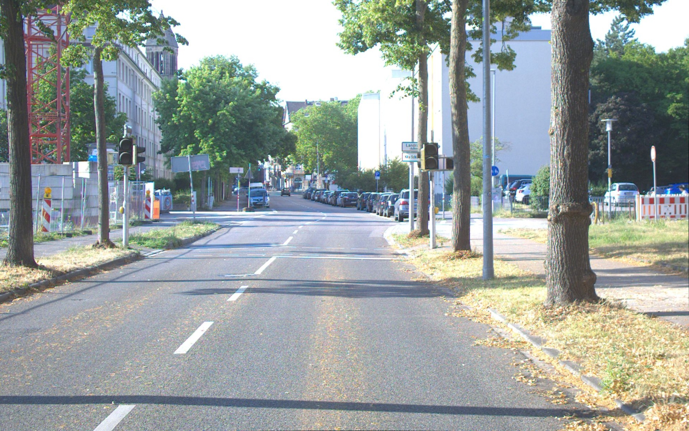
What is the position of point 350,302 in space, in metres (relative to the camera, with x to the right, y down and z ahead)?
(0.11, 1.31, 17.80)

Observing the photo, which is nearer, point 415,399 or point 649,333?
point 415,399

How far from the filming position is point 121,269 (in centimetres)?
2566

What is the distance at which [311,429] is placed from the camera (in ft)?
26.4

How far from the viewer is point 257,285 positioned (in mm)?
20596

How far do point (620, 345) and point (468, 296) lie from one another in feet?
23.8

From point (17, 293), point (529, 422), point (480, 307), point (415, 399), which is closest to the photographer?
point (529, 422)

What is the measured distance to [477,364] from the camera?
1138cm

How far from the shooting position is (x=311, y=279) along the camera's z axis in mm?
21992

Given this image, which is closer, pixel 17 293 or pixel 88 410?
pixel 88 410

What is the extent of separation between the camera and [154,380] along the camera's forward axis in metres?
10.2

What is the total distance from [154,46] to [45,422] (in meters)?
22.0

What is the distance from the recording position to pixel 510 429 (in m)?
8.19

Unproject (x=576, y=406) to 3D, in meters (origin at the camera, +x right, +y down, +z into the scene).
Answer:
(1.74, 1.44, 9.13)

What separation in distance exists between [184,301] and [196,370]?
708 centimetres

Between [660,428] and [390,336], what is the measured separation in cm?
591

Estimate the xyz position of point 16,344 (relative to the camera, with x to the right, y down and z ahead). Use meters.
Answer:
(-3.44, 1.40, 13.00)

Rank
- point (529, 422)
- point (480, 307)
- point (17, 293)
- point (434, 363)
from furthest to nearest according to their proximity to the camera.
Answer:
1. point (17, 293)
2. point (480, 307)
3. point (434, 363)
4. point (529, 422)

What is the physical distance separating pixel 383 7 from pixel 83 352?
82.2ft

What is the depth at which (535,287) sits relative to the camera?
19031 millimetres

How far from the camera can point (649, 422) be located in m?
8.19

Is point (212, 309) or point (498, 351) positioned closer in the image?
point (498, 351)

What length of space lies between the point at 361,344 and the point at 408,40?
2811 centimetres
